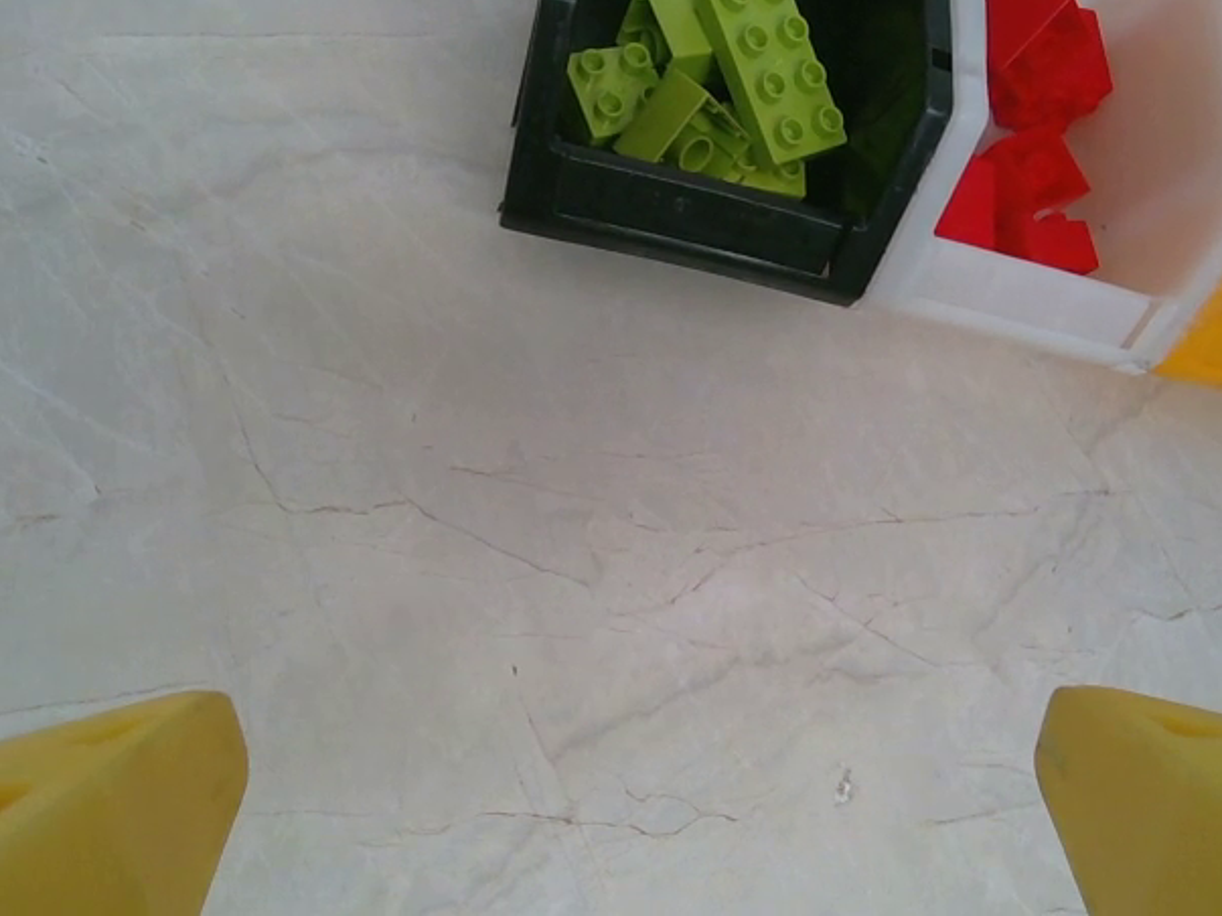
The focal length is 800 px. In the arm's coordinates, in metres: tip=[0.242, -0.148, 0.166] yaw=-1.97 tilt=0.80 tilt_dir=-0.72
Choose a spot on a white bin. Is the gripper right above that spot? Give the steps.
White bin: at (1182, 65)
Going straight down, the gripper lands at: (477, 697)
Offset right in the picture ≈ 0.234 m
Offset up in the picture ≈ 0.217 m
Picture right, in the arm's axes = (cos(yaw), sin(yaw)) = (cos(-1.97), sin(-1.97)) = (-0.389, -0.921)
Picture up, in the arm's axes = (-sin(yaw), cos(yaw)) = (0.921, -0.389)
Move = offset right · picture right + offset up · picture up = 0.234 · (-0.389, -0.921) + 0.217 · (0.921, -0.389) = (0.109, -0.300) m
Goal = tip + move = (0.242, -0.148) + (0.109, -0.300) = (0.351, -0.448) m
Distance to move = √(0.109² + (-0.300)²) = 0.319 m
Lined up (within 0.02 m)? 0.319 ≥ 0.02, so no
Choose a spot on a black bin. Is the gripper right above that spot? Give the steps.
Black bin: at (685, 230)
Going straight down, the gripper lands at: (477, 697)
Offset right in the picture ≈ 0.051 m
Offset up in the picture ≈ 0.137 m
Picture right, in the arm's axes = (cos(yaw), sin(yaw)) = (cos(-1.97), sin(-1.97)) = (-0.389, -0.921)
Picture up, in the arm's axes = (-sin(yaw), cos(yaw)) = (0.921, -0.389)
Move = offset right · picture right + offset up · picture up = 0.051 · (-0.389, -0.921) + 0.137 · (0.921, -0.389) = (0.106, -0.100) m
Goal = tip + move = (0.242, -0.148) + (0.106, -0.100) = (0.348, -0.248) m
Distance to move = √(0.106² + (-0.100)²) = 0.146 m
Lined up (within 0.02 m)? 0.146 ≥ 0.02, so no
